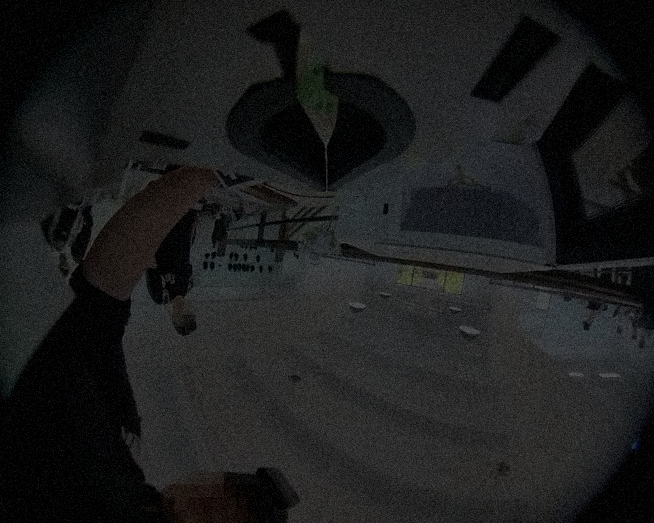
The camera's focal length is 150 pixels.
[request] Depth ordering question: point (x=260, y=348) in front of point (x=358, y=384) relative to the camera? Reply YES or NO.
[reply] NO
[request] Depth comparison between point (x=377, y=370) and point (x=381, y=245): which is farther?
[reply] point (x=377, y=370)
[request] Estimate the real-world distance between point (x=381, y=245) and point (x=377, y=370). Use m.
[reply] around 4.04 m
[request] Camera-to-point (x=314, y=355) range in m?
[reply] around 3.64 m
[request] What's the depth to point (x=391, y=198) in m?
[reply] around 0.29 m
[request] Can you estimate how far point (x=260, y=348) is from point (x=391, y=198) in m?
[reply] around 4.14 m
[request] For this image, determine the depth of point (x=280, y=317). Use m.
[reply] around 3.73 m
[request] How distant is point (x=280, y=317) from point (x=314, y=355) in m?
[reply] around 1.33 m
